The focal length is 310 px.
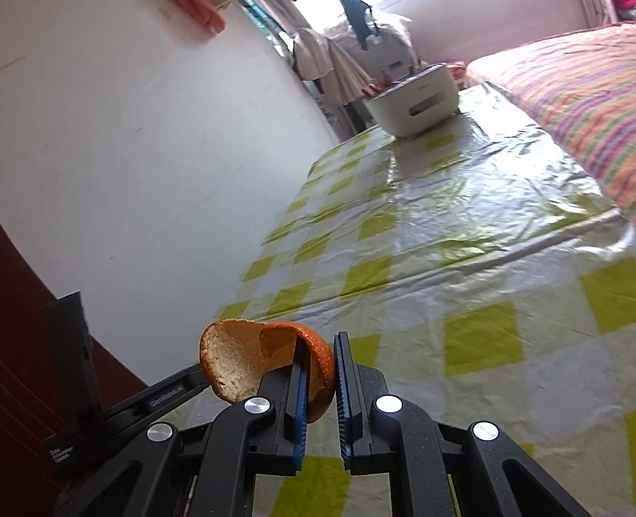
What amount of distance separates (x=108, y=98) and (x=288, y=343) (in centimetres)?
81.5

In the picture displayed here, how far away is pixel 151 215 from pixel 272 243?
301mm

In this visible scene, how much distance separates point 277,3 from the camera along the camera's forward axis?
1268 millimetres

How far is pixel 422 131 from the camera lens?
2.004 ft

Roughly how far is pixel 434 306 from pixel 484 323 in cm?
5.0

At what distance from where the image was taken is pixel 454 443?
0.203 feet

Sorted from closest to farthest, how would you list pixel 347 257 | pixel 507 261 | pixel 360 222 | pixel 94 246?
pixel 507 261, pixel 347 257, pixel 360 222, pixel 94 246

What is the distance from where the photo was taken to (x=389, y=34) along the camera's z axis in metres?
1.50

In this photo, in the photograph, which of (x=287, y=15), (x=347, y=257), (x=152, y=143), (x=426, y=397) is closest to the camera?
(x=426, y=397)

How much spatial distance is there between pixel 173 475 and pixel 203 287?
2.258 feet

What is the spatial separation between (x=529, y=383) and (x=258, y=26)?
68.92 inches

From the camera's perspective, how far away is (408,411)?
6.8cm

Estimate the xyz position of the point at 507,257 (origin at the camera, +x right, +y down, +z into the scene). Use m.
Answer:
(0.159, -0.002, 0.228)

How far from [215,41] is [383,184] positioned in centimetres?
101.1

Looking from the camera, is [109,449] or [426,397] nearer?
[109,449]

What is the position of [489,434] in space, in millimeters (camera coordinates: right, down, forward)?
(40, 41, 56)

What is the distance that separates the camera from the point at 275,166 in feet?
3.50

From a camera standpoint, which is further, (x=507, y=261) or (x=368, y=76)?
(x=368, y=76)

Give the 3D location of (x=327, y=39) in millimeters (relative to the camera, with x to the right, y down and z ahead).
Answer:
(53, -1204, 1414)

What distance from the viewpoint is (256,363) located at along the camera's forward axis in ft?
0.39

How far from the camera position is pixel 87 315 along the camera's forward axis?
18.02 inches

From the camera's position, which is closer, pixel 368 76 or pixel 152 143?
pixel 152 143

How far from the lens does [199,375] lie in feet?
0.55
